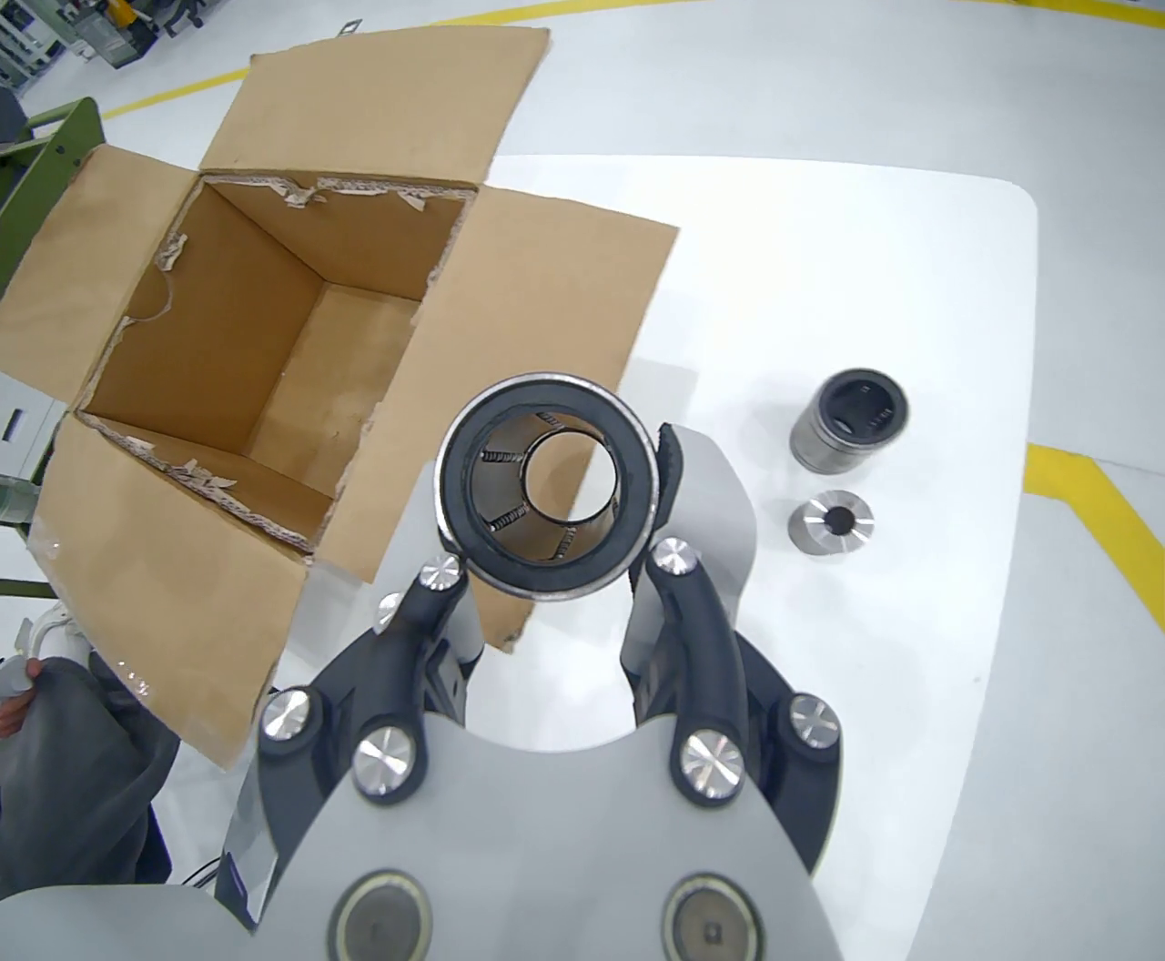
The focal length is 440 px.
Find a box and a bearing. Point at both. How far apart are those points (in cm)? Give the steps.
Box: at (271, 300), depth ≈ 44.0 cm
Bearing: at (483, 511), depth ≈ 10.5 cm
Gap in the image plane ≈ 33.9 cm
Depth gap = 44.0 - 10.5 = 33.5 cm
Straight-line distance = √(gap in the image plane² + depth gap²) = √(33.9² + 33.5²) = 47.7 cm
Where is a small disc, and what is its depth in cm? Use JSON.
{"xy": [830, 520], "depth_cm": 25.8}
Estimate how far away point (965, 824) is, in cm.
61.9
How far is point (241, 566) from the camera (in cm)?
23.1
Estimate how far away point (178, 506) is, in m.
0.254
